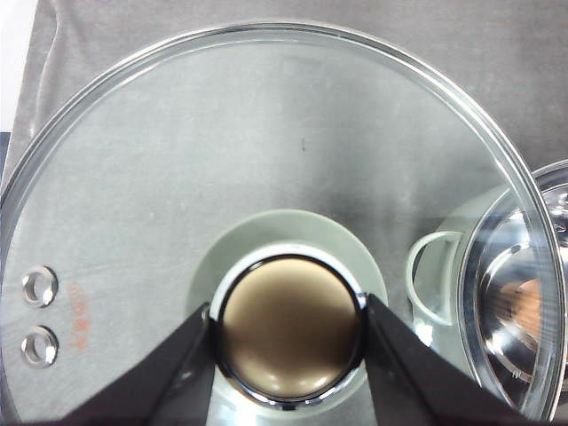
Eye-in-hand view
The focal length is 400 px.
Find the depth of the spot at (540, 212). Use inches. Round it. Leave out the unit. 7
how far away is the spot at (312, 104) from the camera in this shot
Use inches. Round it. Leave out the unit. 19
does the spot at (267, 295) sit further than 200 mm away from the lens No.
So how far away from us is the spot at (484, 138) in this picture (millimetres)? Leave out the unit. 174
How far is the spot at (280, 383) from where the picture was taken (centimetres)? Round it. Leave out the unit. 11
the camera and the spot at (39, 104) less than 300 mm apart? No.
